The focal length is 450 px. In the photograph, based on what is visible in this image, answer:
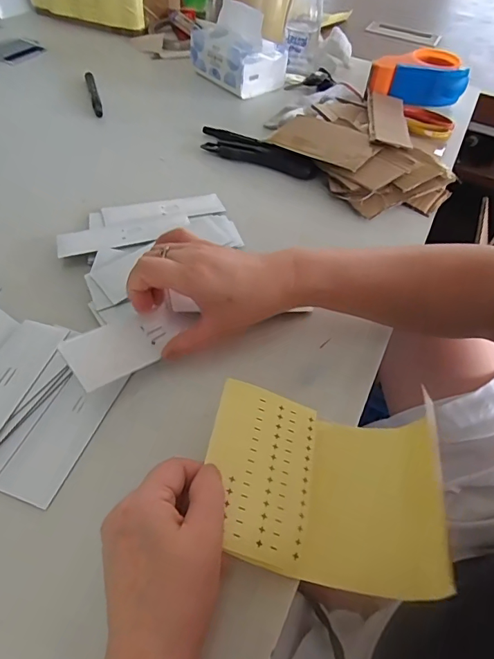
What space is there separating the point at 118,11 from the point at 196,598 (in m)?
0.946

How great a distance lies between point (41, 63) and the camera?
0.718 metres

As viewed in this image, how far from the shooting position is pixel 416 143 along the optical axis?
0.647 metres

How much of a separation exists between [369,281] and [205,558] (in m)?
0.233

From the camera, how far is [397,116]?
66.1cm

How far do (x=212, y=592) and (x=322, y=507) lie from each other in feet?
0.322

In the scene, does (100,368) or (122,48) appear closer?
(100,368)

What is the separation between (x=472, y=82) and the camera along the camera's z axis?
843 millimetres

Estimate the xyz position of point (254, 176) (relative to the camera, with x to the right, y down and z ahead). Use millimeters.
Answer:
(9, -203, 588)

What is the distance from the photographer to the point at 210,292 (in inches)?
13.05

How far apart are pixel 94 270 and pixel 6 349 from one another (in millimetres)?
105

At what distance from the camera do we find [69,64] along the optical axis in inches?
28.45

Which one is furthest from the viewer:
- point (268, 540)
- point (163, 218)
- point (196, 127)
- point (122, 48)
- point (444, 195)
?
point (122, 48)

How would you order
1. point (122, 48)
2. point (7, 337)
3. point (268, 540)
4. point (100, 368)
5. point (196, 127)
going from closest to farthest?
point (268, 540) → point (100, 368) → point (7, 337) → point (196, 127) → point (122, 48)

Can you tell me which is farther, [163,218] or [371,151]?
[371,151]

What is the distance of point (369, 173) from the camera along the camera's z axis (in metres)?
0.545

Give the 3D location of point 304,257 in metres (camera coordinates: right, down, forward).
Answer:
(0.046, -0.057, 0.356)

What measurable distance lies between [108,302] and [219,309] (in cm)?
12.2

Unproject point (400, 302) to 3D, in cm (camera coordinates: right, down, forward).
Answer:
(12.7, -2.3, 37.2)

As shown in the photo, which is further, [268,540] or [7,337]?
[7,337]

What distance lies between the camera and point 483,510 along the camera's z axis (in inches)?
16.97

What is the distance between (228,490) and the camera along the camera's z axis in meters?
0.285

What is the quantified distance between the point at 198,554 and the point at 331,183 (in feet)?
1.494
